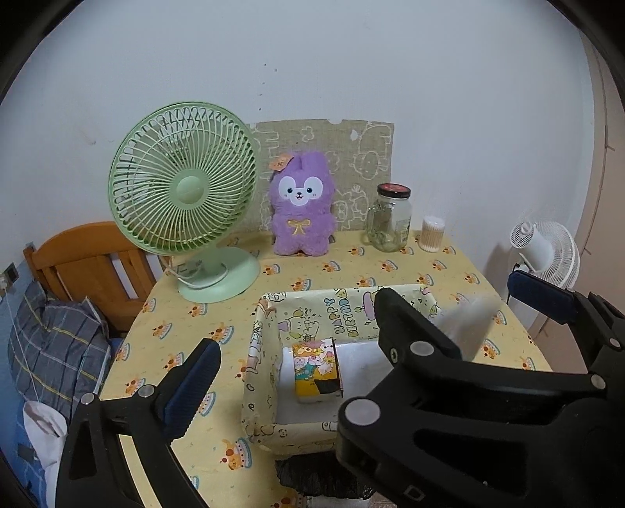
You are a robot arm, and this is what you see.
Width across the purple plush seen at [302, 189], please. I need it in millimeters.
124
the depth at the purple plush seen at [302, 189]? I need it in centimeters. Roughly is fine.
46
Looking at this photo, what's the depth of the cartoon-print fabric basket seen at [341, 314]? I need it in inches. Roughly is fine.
11
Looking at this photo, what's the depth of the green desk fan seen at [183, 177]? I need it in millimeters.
240
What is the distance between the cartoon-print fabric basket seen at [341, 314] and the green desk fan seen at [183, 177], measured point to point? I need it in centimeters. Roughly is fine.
25
